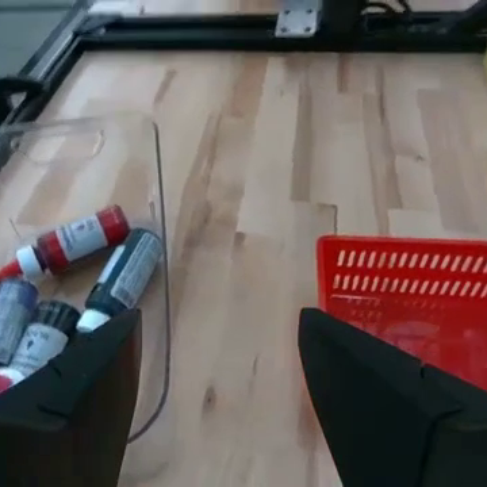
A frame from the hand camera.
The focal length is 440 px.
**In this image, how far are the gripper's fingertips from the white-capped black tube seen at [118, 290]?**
220 mm

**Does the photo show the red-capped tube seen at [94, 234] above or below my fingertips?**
above

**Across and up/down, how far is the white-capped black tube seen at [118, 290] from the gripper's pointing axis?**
left by 59 mm and down by 84 mm

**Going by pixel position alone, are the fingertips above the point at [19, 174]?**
no

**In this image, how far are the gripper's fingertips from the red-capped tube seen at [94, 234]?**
275 mm

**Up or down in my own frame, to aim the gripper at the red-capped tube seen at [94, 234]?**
down

